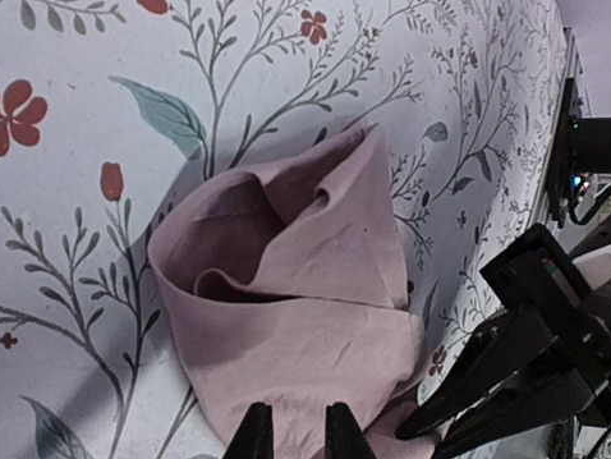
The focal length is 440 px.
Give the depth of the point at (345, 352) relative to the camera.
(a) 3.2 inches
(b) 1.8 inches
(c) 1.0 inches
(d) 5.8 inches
d
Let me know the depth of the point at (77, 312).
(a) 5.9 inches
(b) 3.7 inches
b
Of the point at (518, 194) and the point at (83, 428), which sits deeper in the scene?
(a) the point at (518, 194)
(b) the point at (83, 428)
a
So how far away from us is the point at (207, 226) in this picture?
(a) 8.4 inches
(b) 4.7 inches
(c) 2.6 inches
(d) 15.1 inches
b
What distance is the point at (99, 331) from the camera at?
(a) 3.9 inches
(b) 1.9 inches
a
